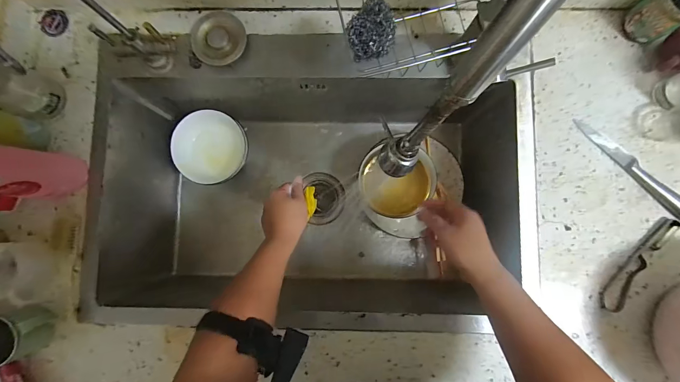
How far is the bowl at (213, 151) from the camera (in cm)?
59.2
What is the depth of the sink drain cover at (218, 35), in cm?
47.6
